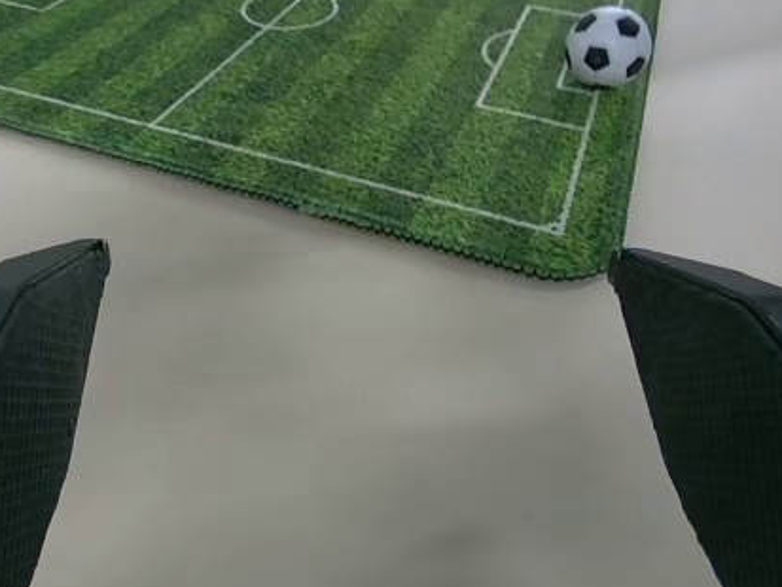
object width the soccer ball:
23 mm
